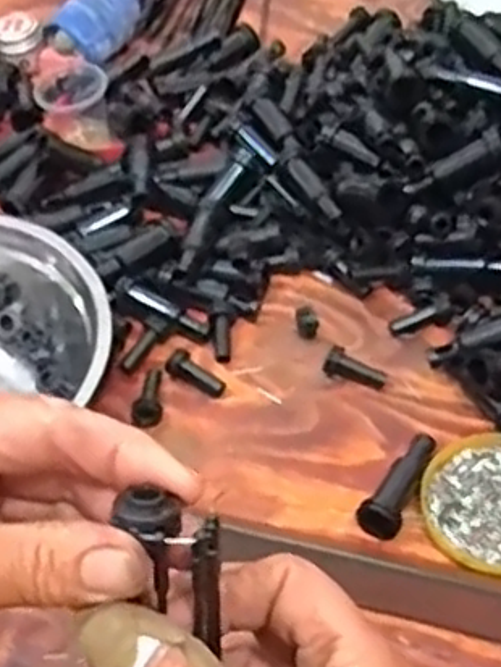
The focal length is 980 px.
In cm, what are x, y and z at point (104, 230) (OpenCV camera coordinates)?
(-10.0, -6.8, 68.2)

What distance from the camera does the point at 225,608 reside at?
0.286 m

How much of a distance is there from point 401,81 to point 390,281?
0.504 feet

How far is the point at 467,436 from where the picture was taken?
0.556 meters

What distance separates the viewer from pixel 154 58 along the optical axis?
0.825 m

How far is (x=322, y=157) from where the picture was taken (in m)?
0.680

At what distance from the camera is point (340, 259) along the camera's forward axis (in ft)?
2.133

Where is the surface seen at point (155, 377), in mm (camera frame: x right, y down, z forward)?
(-58, 28, 602)

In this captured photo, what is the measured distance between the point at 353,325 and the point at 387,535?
0.159 metres

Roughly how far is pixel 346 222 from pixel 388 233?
0.029 metres

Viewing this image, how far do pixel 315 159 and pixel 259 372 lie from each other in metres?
0.164

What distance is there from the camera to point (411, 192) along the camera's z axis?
25.71 inches

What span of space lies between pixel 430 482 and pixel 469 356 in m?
0.079

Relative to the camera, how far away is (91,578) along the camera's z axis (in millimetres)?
262

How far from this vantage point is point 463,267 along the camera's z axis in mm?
622

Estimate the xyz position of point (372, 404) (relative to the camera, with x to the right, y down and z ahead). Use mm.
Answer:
(72, 43, 580)

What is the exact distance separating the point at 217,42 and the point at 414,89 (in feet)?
0.630

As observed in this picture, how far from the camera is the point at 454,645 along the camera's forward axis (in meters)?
0.477
